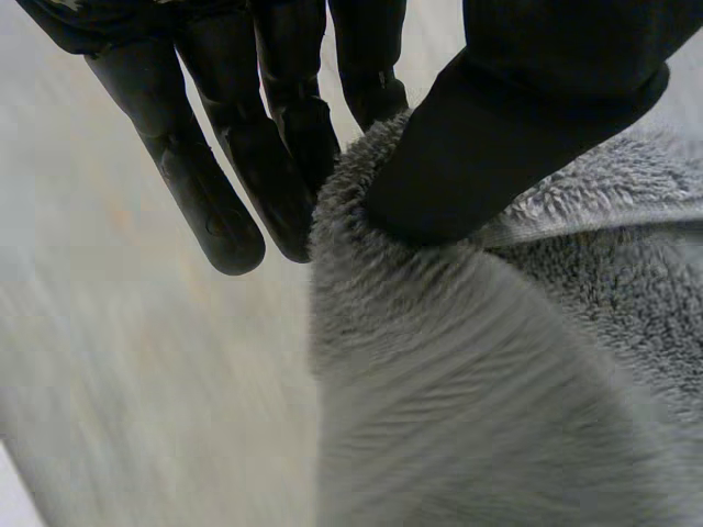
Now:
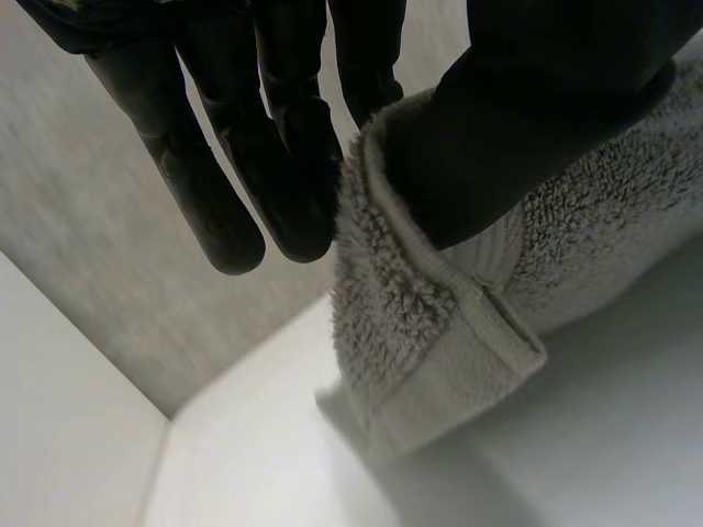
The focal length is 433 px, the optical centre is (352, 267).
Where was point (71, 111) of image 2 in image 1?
[163, 333]
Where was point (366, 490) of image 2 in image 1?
out of view
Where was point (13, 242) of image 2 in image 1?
[52, 487]
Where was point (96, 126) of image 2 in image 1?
[185, 352]
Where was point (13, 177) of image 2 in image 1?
[78, 405]
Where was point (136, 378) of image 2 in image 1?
out of view
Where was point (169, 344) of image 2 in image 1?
out of view
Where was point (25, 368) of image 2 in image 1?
out of view
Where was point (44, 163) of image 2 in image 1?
[117, 390]
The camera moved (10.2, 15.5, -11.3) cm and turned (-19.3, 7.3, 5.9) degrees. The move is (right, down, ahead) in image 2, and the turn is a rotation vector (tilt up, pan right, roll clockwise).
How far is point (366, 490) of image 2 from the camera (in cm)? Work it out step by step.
Match in image 1: out of view, so can't triangulate
Depth by eye ≈ 31.6 cm
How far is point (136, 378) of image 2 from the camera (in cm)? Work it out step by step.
Match in image 1: out of view, so can't triangulate
Depth by eye ≈ 68.3 cm
